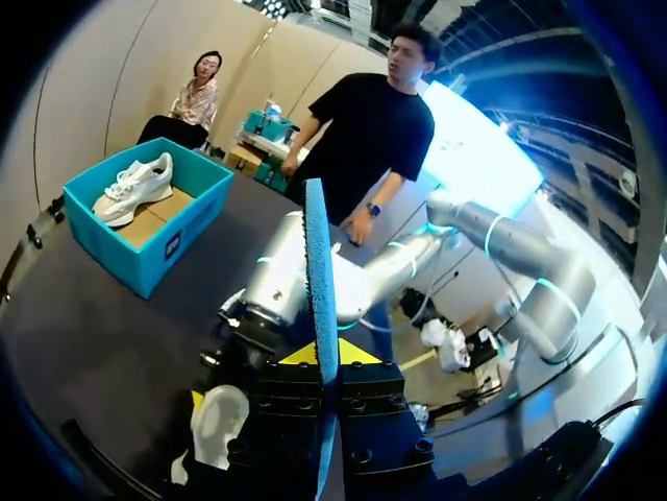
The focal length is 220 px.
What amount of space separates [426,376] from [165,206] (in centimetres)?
226.0

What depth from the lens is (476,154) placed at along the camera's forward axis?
1127mm

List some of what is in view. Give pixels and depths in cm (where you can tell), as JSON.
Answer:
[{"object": "shoe", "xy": [214, 422], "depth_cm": 22.4}, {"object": "insole", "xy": [320, 282]}]

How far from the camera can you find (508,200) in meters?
1.100

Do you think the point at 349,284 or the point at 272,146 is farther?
the point at 272,146

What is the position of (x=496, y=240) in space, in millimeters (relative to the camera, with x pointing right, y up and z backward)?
(340, 31, -362)

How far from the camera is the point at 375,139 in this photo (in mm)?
861

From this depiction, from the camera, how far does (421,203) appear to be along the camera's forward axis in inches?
75.86

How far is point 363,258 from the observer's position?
0.905m

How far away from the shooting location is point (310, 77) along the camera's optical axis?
5.314 feet

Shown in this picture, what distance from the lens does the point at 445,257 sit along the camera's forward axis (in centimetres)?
216.9

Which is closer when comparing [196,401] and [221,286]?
[196,401]

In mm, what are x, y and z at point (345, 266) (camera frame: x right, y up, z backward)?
(23, -19, -371)

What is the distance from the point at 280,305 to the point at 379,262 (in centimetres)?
24.4

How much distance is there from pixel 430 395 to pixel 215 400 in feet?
6.669

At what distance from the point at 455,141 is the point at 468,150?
0.106 m

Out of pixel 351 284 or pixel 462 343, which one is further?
pixel 462 343

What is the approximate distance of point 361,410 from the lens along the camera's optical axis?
0.066 meters
